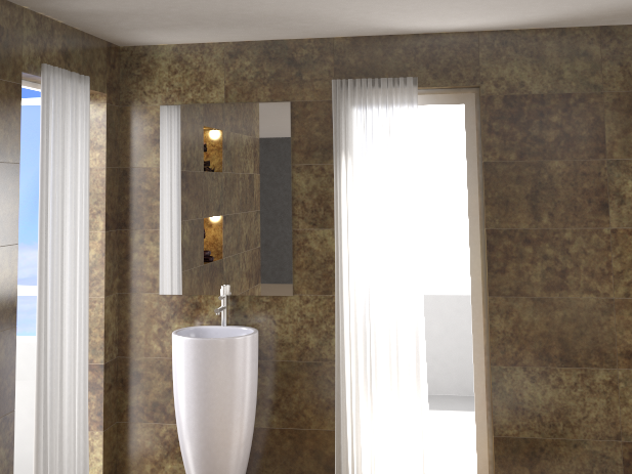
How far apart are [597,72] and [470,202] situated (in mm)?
972

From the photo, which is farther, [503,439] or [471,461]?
[471,461]

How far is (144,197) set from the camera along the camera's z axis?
5108 mm

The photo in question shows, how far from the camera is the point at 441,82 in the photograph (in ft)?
15.8

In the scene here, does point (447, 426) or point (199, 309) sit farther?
point (447, 426)

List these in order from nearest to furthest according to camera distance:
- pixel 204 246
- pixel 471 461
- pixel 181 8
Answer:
pixel 181 8 < pixel 204 246 < pixel 471 461

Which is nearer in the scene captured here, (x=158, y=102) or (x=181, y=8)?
(x=181, y=8)

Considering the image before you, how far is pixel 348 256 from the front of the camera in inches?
193

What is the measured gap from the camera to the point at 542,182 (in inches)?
188

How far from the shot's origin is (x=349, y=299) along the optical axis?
194 inches

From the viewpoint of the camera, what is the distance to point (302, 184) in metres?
4.96

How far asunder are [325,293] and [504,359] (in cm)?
100

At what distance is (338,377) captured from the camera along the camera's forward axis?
16.2 ft

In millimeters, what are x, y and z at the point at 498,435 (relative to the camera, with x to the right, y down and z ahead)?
(945, 1011, 4882)

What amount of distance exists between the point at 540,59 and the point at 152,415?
2911 mm

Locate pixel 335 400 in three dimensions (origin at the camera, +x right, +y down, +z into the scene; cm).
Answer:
(10, 86, 496)

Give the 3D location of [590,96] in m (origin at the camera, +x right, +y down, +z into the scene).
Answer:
(1.46, -0.75, 4.70)

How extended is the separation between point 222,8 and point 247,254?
1528mm

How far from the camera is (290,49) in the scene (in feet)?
16.2

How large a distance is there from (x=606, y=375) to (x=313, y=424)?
1556mm

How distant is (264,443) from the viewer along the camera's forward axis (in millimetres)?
5080

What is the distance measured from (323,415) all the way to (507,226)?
1.42 metres

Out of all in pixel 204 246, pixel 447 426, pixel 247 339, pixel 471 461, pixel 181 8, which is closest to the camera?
pixel 181 8
